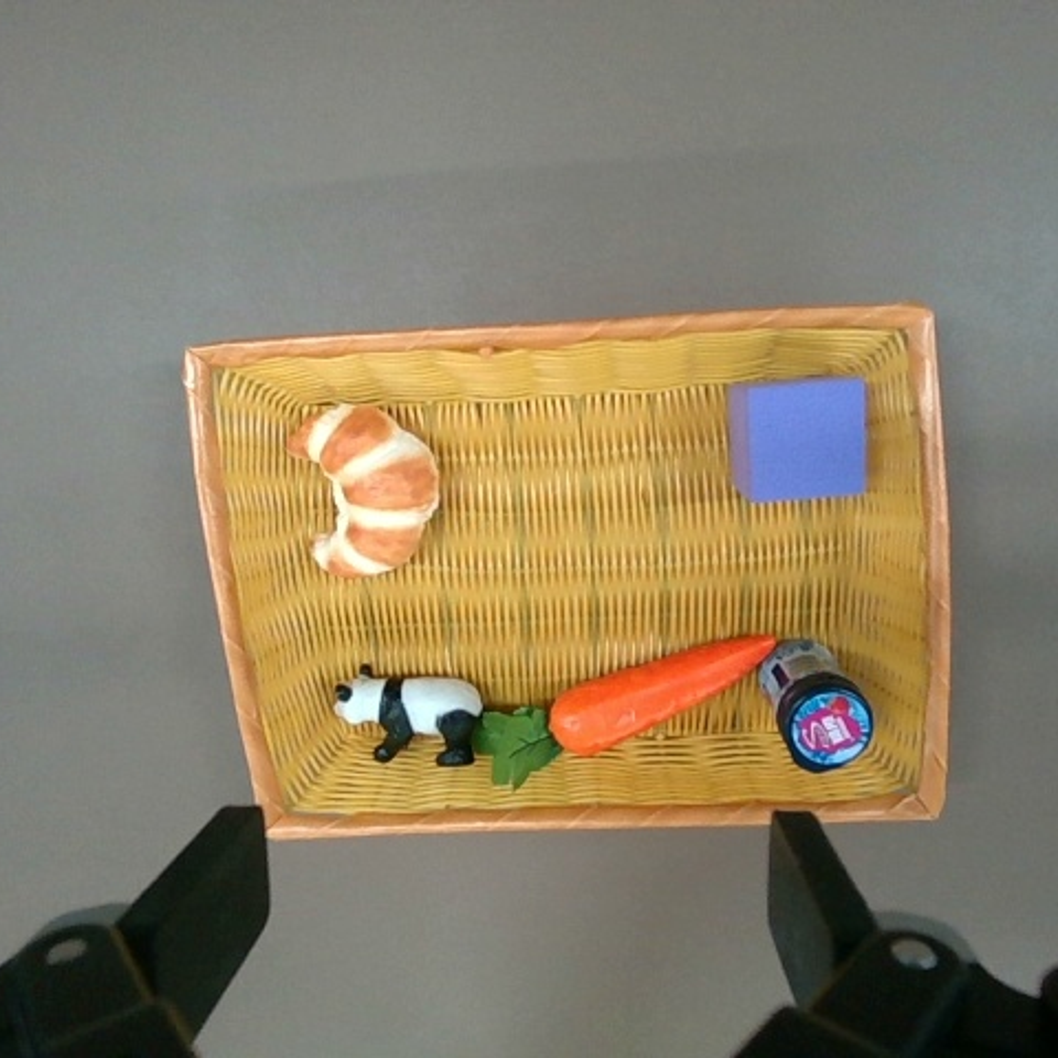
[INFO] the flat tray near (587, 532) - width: 278 millimeters
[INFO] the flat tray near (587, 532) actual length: 398 millimeters
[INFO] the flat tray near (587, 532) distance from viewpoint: 519 millimeters
